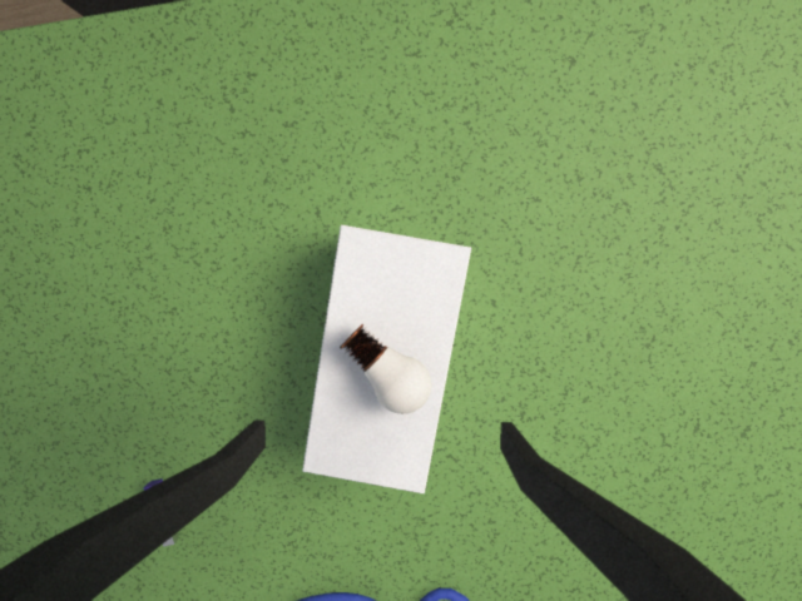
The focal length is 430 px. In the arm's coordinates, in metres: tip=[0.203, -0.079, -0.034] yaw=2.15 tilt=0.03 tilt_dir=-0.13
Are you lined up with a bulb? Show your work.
Bulb: at (390, 373)
Where the gripper would land: (388, 399)
Gap right in the picture ≈ 0.001 m
Gap up in the picture ≈ 0.012 m
Picture right, in the arm's axes = (cos(yaw), sin(yaw)) = (cos(2.15), sin(2.15)) = (-0.547, 0.837)
Picture up, in the arm's axes = (-sin(yaw), cos(yaw)) = (-0.837, -0.547)
Move = gap right * picture right + gap up * picture up = 0.001 * (-0.547, 0.837) + 0.012 * (-0.837, -0.547) = (-0.011, -0.006) m
Target = tip + move = (0.203, -0.079) + (-0.011, -0.006) = (0.192, -0.085) m
Length of the move = sqrt((-0.011)^2 + (-0.006)^2) = 0.013 m
Lined up (within 0.02 m)? 0.013 < 0.02, so yes
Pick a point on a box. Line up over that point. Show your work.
Box: at (407, 321)
Where the gripper would land: (388, 399)
Gap right in the picture ≈ 0.008 m
Gap up in the picture ≈ 0.033 m
Picture right, in the arm's axes = (cos(yaw), sin(yaw)) = (cos(2.15), sin(2.15)) = (-0.547, 0.837)
Picture up, in the arm's axes = (-sin(yaw), cos(yaw)) = (-0.837, -0.547)
Move = gap right * picture right + gap up * picture up = 0.008 * (-0.547, 0.837) + 0.033 * (-0.837, -0.547) = (-0.032, -0.011) m
Target = tip + move = (0.203, -0.079) + (-0.032, -0.011) = (0.171, -0.090) m
Length of the move = sqrt((-0.032)^2 + (-0.011)^2) = 0.034 m
Lined up already (within 0.02 m)? 0.034 >= 0.02, so no
